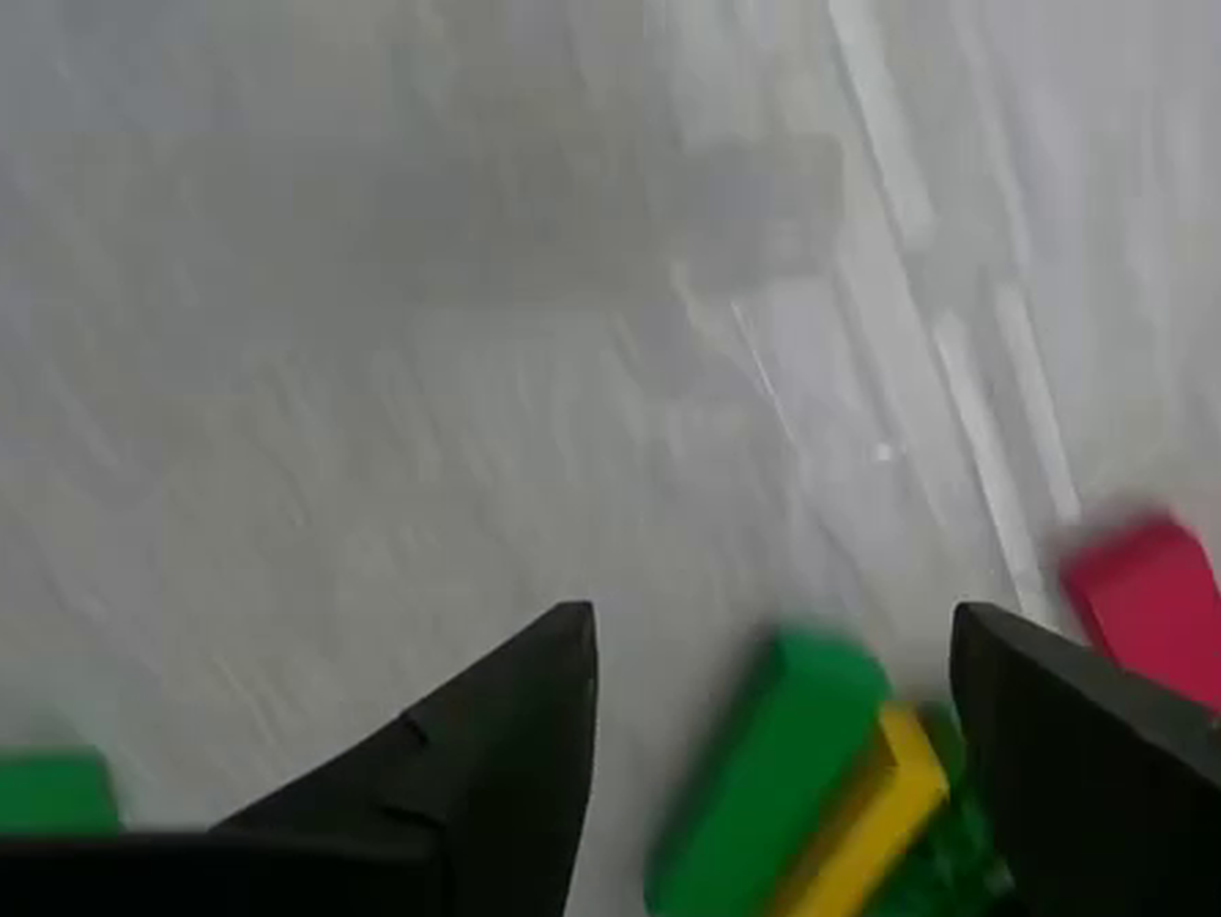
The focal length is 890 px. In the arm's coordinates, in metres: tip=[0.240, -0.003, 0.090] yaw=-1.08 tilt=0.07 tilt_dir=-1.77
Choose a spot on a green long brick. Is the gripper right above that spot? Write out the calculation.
Green long brick: pixel (765, 776)
Spot straight below the gripper: (710, 408)
Gap right in the image ≈ 0.015 m
Gap up in the image ≈ -0.095 m
Image right, in the arm's axes = (cos(yaw), sin(yaw)) = (cos(-1.08), sin(-1.08)) = (0.471, -0.882)
Image up, in the arm's axes = (-sin(yaw), cos(yaw)) = (0.882, 0.471)
Move = gap right × image right + gap up × image up = 0.015 × (0.471, -0.882) + (-0.095) × (0.882, 0.471) = (-0.077, -0.058) m
New position = tip + move = (0.240, -0.003) + (-0.077, -0.058) = (0.163, -0.061) m
Distance to move = √((-0.077)² + (-0.058)²) = 0.096 m
Lined up (within 0.02 m)? 0.096 ≥ 0.02, so no
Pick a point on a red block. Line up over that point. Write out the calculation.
Red block: pixel (1159, 617)
Spot straight below the gripper: (710, 408)
Gap right in the image ≈ 0.111 m
Gap up in the image ≈ -0.053 m
Image right, in the arm's axes = (cos(yaw), sin(yaw)) = (cos(-1.08), sin(-1.08)) = (0.471, -0.882)
Image up, in the arm's axes = (-sin(yaw), cos(yaw)) = (0.882, 0.471)
Move = gap right × image right + gap up × image up = 0.111 × (0.471, -0.882) + (-0.053) × (0.882, 0.471) = (0.006, -0.123) m
New position = tip + move = (0.240, -0.003) + (0.006, -0.123) = (0.246, -0.126) m
Distance to move = √(0.006² + (-0.123)²) = 0.123 m
Already lined up (within 0.02 m)? 0.123 ≥ 0.02, so no
